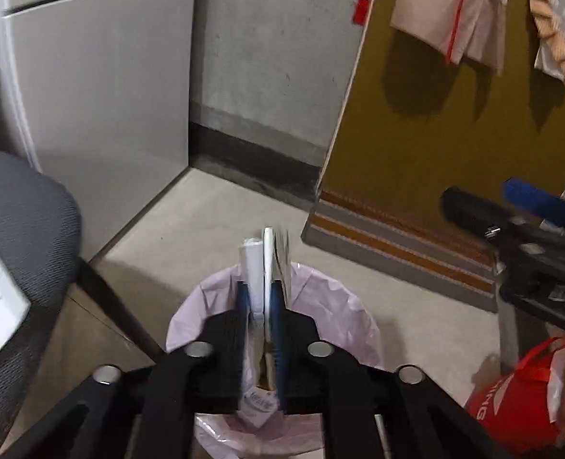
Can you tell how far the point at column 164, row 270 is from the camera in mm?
approx. 683 mm
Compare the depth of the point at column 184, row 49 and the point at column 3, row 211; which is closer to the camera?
the point at column 3, row 211
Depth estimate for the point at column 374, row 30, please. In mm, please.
approx. 528 mm
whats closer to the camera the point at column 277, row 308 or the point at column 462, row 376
the point at column 277, row 308
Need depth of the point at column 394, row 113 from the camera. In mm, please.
approx. 652 mm
